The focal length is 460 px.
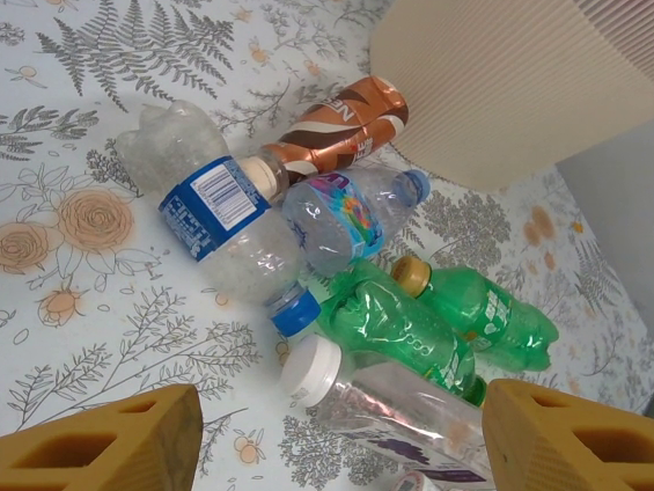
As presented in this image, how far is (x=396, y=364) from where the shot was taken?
0.28 meters

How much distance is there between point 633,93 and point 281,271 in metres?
0.31

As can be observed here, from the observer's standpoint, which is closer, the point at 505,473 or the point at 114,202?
the point at 505,473

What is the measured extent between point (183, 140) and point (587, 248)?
1.877ft

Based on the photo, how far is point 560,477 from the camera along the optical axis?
0.06 metres

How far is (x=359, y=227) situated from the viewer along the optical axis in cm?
31.3

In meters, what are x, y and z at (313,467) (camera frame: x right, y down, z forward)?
(-0.009, 0.139, 0.288)

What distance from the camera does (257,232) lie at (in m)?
0.26

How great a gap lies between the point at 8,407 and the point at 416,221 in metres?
0.34

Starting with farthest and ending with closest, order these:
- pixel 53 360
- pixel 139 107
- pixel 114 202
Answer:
pixel 139 107 > pixel 114 202 > pixel 53 360

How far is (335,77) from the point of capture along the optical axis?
0.45 m

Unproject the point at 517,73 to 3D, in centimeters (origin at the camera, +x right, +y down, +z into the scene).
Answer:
(14.9, -13.4, 34.7)

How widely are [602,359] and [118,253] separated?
1.747 feet

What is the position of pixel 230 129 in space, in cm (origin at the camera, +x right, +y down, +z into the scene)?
(-7.4, -9.0, 35.1)

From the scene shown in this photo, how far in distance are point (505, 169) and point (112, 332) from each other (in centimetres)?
39.0

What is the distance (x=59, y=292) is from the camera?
0.807ft

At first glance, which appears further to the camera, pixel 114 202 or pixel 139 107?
pixel 139 107

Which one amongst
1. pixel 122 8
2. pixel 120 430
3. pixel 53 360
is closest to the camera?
pixel 120 430

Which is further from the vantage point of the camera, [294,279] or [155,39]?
[155,39]

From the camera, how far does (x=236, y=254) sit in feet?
0.85

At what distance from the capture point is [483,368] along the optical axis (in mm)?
407

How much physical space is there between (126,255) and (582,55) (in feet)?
1.11

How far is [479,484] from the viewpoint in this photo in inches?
11.52
